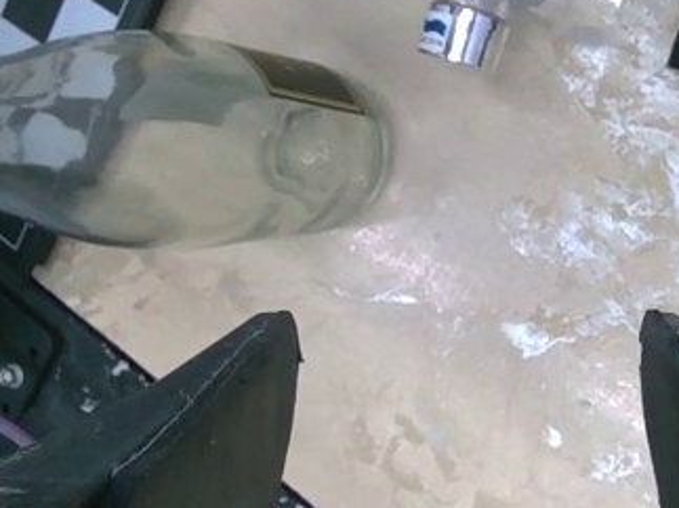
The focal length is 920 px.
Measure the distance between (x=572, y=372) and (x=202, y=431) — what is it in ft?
1.117

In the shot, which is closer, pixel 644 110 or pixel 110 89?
pixel 110 89

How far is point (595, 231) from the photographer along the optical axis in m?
0.407

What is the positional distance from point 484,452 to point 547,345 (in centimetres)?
6.2

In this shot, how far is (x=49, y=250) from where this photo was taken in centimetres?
53.6

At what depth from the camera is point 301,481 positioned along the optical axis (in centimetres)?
48.7

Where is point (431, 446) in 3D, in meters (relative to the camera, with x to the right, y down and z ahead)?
(0.046, 0.094, 0.452)

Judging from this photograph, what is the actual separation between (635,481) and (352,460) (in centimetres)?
14.4

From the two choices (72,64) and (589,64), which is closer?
(72,64)

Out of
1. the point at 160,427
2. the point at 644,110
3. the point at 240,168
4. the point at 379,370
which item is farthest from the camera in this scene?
the point at 379,370

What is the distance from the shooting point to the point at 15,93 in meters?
0.266

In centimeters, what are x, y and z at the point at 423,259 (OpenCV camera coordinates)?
(4.2, 0.2, 44.6)

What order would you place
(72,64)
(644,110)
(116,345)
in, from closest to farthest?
(72,64) → (644,110) → (116,345)

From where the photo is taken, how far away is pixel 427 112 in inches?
17.29

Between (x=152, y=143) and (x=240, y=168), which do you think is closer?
(x=152, y=143)

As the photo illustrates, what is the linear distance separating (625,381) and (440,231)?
4.41 inches

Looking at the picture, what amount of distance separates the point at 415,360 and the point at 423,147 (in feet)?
0.342

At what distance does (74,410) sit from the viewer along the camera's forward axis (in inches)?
21.49

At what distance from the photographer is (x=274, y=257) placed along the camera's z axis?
1.587 feet

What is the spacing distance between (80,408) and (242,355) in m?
0.448

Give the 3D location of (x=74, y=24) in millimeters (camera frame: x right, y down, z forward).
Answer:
(-139, -123, 504)

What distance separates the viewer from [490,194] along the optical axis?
16.83 inches

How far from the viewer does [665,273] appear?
15.49 inches
